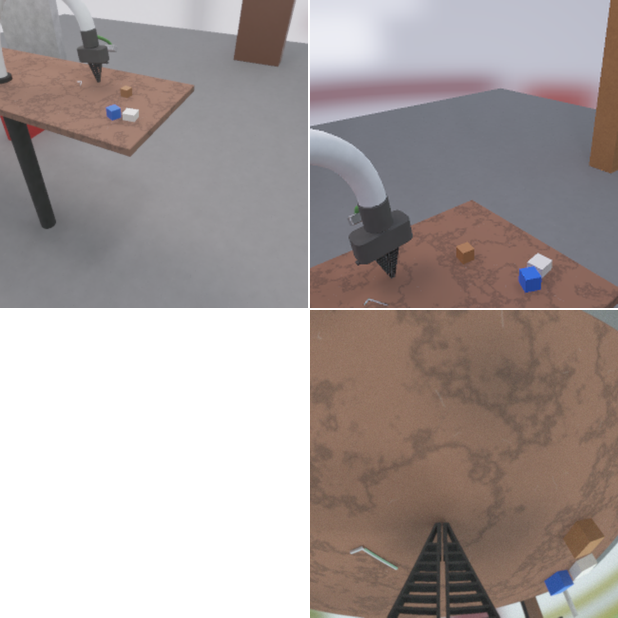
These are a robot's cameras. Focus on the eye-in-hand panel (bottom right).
farther from camera: the point at (559,312) than the hex key at pixel (373,555)?
[A] No
[B] Yes
A
I need to know which of the cube at pixel (558,582) and the block at pixel (583,538) is farther from the camera.
[A] the cube
[B] the block
A
In terms of depth, which comes first from the camera: the point at (591,330) or the point at (539,504)?
[A] the point at (591,330)
[B] the point at (539,504)
A
